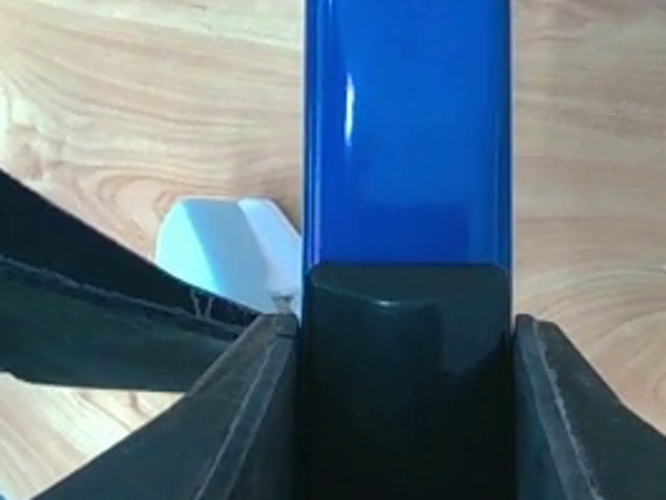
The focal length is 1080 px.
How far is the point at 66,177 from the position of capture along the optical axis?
18.41 inches

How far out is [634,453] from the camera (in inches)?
3.75

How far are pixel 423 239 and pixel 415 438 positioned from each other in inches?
0.96

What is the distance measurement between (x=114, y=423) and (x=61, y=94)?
141 mm

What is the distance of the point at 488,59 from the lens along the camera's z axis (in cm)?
13.5

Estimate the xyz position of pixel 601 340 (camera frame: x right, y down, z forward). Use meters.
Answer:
(0.067, 0.023, 0.267)

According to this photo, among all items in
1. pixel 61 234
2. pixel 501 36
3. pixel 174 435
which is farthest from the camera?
pixel 61 234

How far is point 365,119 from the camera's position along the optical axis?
5.33 inches

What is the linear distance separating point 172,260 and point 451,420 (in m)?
0.220

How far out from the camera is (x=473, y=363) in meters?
0.131

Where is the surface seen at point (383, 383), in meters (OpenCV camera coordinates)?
(0.006, 0.016, 0.131)

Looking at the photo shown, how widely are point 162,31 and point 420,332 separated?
11.79 inches

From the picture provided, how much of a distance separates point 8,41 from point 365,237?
0.407m

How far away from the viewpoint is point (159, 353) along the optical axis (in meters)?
0.186

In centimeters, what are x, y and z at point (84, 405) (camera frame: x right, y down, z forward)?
(-10.4, 6.6, 46.5)

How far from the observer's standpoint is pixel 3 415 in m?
0.524

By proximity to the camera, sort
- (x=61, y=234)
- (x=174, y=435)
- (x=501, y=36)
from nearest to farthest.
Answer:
1. (x=174, y=435)
2. (x=501, y=36)
3. (x=61, y=234)

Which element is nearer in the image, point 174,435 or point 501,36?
point 174,435

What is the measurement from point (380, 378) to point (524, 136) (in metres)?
0.163

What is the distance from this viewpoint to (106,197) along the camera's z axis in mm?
442

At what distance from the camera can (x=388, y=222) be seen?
0.442 ft

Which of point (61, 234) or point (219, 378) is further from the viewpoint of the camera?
point (61, 234)
